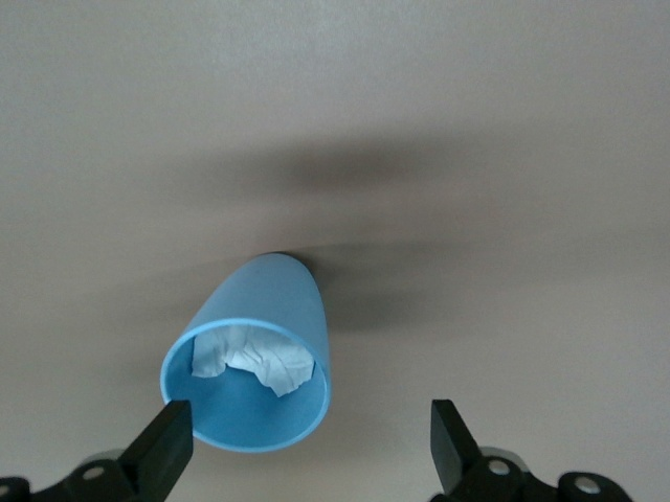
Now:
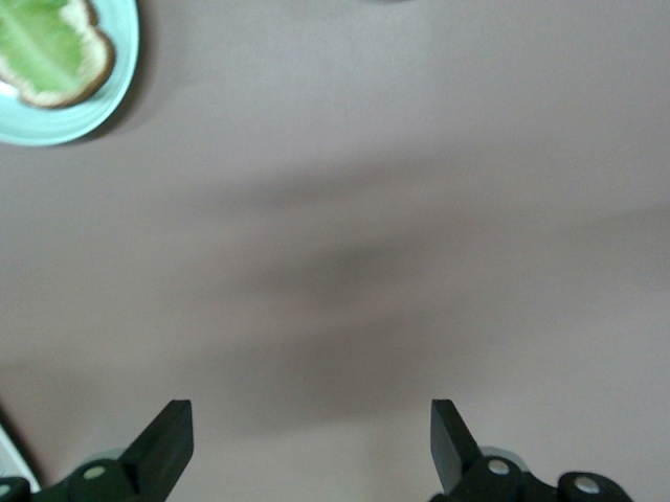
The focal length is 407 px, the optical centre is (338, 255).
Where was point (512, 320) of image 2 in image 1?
[438, 368]
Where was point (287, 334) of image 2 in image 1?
[121, 368]
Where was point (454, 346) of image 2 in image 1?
[358, 398]
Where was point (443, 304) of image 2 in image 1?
[340, 342]
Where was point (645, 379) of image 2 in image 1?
[616, 452]
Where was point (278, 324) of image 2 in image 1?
[108, 355]
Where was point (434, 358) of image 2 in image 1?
[331, 411]
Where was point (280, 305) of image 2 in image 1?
[106, 329]
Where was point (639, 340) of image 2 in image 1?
[611, 403]
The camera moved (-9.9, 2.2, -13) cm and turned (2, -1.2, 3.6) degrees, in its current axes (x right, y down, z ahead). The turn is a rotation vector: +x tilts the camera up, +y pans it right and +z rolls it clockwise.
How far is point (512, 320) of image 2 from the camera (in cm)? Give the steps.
Same point in image 1: (438, 368)
Lens distortion: small
Corrected for the turn = (438, 368) rotated by (-2, 1.2, -3.6) degrees = (456, 377)
Parallax in y = 377 - 320 = 57 px
Pixels from centre = 377 - 255 = 122 px
Depth = (focal length · move down - pixels from centre · move ahead) / parallax = (407 · 2.2 - 122 · (-13)) / 57 = (895.4 - (-1586)) / 57 = 2481.4 / 57 = 43.5 cm
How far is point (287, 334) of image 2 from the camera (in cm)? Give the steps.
Same point in image 1: (121, 368)
Lens distortion: small
Corrected for the turn = (121, 368) rotated by (-2, 1.2, -3.6) degrees = (137, 395)
Parallax in x = 137 - 287 = -150 px
Pixels from centre = 137 - 338 = -201 px
Depth = (focal length · move right - pixels from centre · move ahead) / parallax = (407 · (-9.9) - (-201) · (-13)) / (-150) = (-4029.3 - 2613) / (-150) = -6642.3 / (-150) = 44.3 cm
